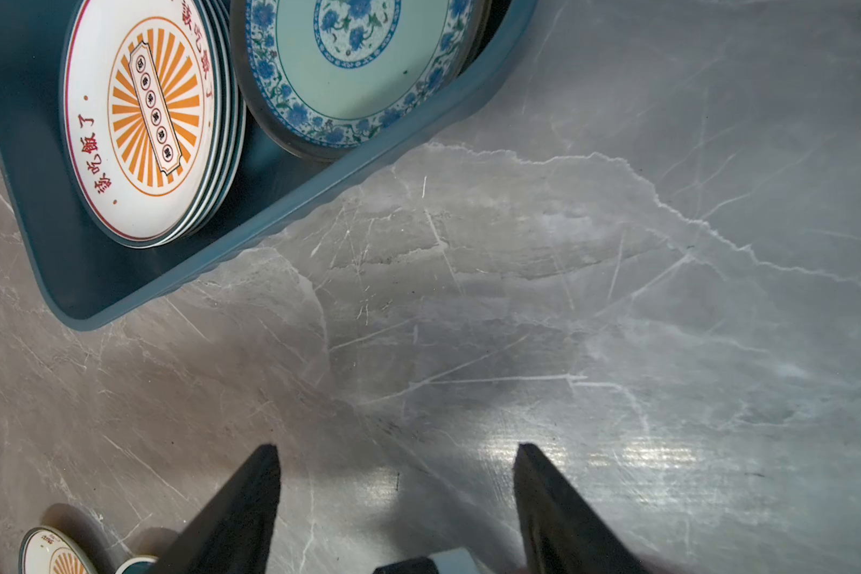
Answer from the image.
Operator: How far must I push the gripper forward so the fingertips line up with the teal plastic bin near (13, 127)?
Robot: The approach-axis offset between the TCP and the teal plastic bin near (13, 127) is 0.218 metres.
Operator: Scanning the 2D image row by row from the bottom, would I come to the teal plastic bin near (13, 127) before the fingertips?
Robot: No.
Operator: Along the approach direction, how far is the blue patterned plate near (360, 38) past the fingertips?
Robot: The forward offset of the blue patterned plate near (360, 38) from the gripper's fingertips along the gripper's axis is 0.165 metres.
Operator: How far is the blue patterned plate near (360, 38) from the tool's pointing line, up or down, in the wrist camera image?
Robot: On the wrist cam picture, the blue patterned plate near (360, 38) is away from where the fingers aim, vertically, by 0.097 metres up.
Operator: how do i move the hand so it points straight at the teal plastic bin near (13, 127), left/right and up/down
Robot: The in-plane displacement between the gripper axis and the teal plastic bin near (13, 127) amounts to 0.277 metres to the left and 0.047 metres up.
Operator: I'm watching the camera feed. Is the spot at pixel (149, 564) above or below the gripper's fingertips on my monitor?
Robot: The spot at pixel (149, 564) appears below the gripper's fingertips in the image.
